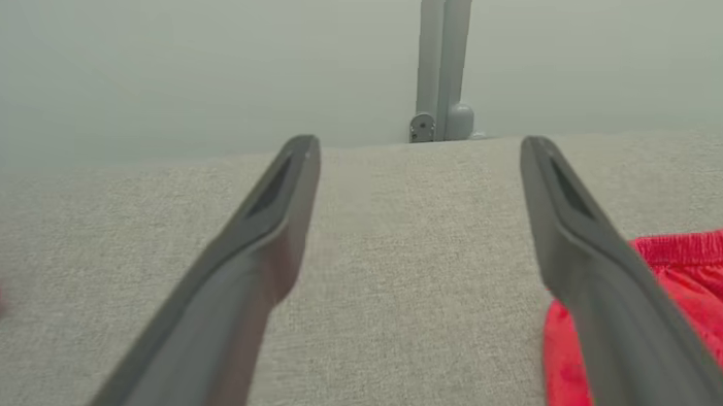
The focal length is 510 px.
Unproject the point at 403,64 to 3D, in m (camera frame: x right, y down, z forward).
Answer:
(0.057, -0.188, 0.662)

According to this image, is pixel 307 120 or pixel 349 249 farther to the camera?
pixel 307 120

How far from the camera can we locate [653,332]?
67 mm

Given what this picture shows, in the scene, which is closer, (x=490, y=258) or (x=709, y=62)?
(x=490, y=258)

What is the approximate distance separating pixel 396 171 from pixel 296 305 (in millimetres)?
141

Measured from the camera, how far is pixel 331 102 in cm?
68.5

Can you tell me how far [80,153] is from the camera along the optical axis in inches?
27.27

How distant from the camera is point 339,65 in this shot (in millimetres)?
654

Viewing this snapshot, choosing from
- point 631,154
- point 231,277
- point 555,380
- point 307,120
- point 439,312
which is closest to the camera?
point 231,277

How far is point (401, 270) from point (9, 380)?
0.187m

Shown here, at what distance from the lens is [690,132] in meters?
0.434

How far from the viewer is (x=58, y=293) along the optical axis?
28.3 cm

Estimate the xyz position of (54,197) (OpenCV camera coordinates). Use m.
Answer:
(-0.206, -0.005, 0.356)

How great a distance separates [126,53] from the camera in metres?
0.616

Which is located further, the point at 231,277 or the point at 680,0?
the point at 680,0

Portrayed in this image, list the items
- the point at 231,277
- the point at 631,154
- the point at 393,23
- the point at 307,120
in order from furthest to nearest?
the point at 307,120
the point at 393,23
the point at 631,154
the point at 231,277

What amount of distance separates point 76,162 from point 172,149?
0.125 metres

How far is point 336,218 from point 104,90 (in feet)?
1.525

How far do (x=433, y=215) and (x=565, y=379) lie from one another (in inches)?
5.16

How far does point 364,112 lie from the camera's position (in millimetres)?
702

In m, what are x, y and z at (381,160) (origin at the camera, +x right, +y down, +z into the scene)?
(0.016, -0.034, 0.389)

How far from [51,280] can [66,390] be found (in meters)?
0.074

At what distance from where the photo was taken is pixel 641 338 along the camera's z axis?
67 mm
